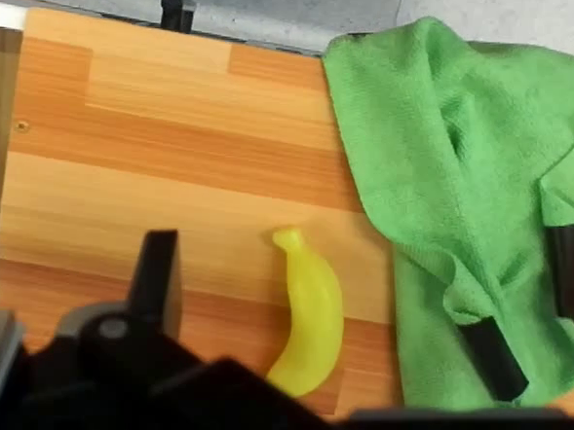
Q: How much distance separates the camera from the spot at pixel (523,418)?
A: Approx. 10 cm
Q: Tell me how far into the scene the spot at pixel (52,281) sits, measured from the camera.
A: Approx. 40 cm
Q: Looking at this photo, would you say the spot at pixel (312,305) is nearer to the camera than the spot at pixel (366,24)?
A: Yes
